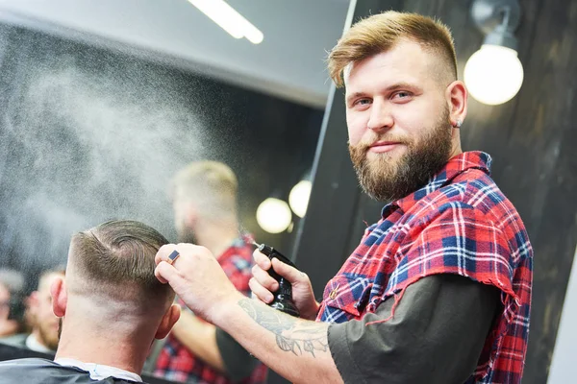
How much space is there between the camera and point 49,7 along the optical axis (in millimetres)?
2061

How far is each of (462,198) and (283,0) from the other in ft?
3.88

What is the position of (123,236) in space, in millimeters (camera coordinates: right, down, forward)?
(-406, 110, 1784)

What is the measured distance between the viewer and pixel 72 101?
2039 mm

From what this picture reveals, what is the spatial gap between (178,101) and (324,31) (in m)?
0.64

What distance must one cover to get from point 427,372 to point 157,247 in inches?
31.1

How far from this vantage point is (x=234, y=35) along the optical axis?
7.59 ft

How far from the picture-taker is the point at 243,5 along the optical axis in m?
2.30

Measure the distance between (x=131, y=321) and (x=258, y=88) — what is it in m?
0.96

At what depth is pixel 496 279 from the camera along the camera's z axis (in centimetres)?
135

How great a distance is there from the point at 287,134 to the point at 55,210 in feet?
2.66

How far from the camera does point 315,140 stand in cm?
250

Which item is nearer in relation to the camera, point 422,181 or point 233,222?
point 422,181

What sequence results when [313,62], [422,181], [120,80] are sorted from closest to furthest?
[422,181]
[120,80]
[313,62]

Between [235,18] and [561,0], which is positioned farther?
[561,0]

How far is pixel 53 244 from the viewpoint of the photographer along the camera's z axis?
6.61ft

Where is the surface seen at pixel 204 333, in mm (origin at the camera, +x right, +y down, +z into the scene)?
(-264, 446, 2279)

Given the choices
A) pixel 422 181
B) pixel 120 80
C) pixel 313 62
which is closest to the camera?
pixel 422 181

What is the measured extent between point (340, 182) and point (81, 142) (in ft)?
3.02

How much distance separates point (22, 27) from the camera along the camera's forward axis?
2035mm

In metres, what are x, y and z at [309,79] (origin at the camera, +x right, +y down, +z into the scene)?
(0.07, -0.39, 2.48)

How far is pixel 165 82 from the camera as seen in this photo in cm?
211

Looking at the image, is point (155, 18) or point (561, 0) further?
point (561, 0)
